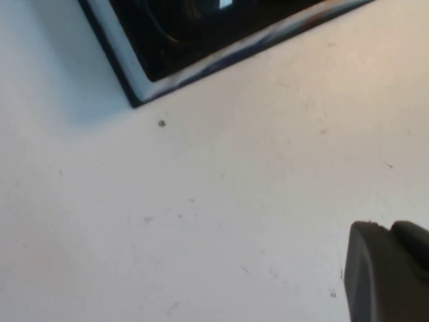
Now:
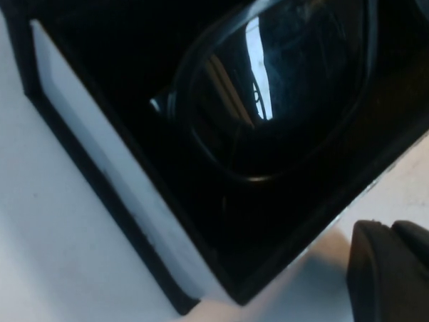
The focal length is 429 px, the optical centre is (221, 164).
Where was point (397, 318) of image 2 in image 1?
on the gripper
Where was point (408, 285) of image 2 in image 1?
on the gripper
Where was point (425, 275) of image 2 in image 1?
on the gripper
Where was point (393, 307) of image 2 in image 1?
on the gripper
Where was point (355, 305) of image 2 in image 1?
on the gripper
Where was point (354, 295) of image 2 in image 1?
on the gripper
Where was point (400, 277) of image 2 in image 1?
on the gripper
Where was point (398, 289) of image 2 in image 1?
on the gripper
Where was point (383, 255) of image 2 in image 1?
on the gripper
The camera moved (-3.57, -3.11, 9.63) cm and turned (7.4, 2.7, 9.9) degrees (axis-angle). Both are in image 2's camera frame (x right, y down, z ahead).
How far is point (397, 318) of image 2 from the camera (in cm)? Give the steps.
In image 1: it moves with the camera, so can't triangulate
Depth ≈ 6.9 cm
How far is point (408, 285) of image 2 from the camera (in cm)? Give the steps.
In image 1: it moves with the camera, so can't triangulate
Depth ≈ 8.0 cm
